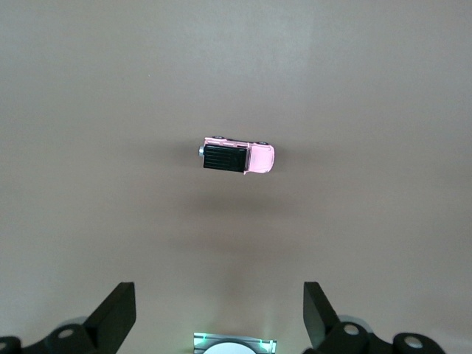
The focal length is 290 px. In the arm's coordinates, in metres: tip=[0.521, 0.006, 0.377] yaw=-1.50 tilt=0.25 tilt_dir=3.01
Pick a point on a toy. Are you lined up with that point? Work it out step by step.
Toy: pixel (223, 154)
Spot straight below the gripper: (241, 150)
Error right in the image ≈ -0.031 m
Error up in the image ≈ -0.007 m
Image right, in the arm's axes = (cos(yaw), sin(yaw)) = (cos(-1.50), sin(-1.50)) = (0.071, -0.997)
Image up, in the arm's axes = (-sin(yaw), cos(yaw)) = (0.997, 0.071)
Move = error right × image right + error up × image up = -0.031 × (0.071, -0.997) + (-0.007) × (0.997, 0.071) = (-0.009, 0.030) m
Target = tip + move = (0.521, 0.006) + (-0.009, 0.030) = (0.512, 0.036) m
Distance to move = √((-0.009)² + 0.030²) = 0.031 m
Lined up (within 0.02 m)? 0.031 ≥ 0.02, so no
